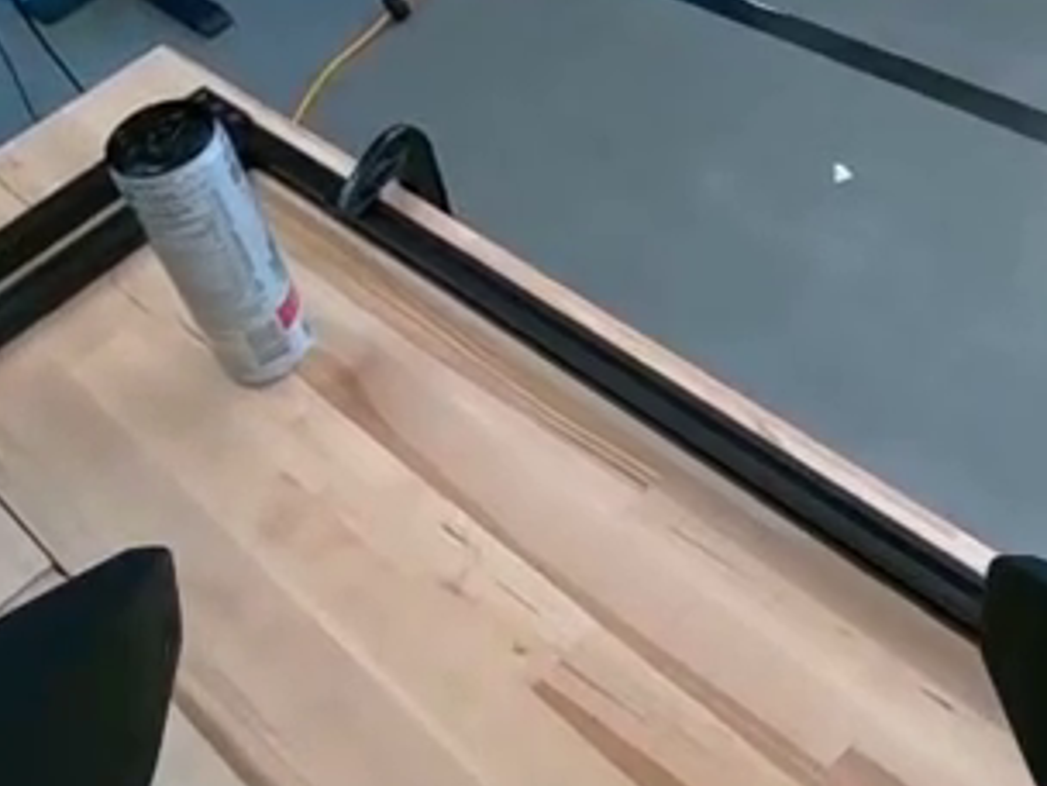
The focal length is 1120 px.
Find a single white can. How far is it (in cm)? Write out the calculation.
Pixel: (211, 246)
Edges: (147, 109), (281, 378)
Span in the image = sqrt((281 - 147)^2 + (378 - 109)^2) = 301 px
True span ≈ 16.2 cm
Distance = focal length * true span / span in the image = 1120 * 16.2 / 301 = 60.3 cm
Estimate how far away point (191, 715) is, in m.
0.51
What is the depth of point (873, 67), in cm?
208.0
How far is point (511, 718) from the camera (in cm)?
48.7
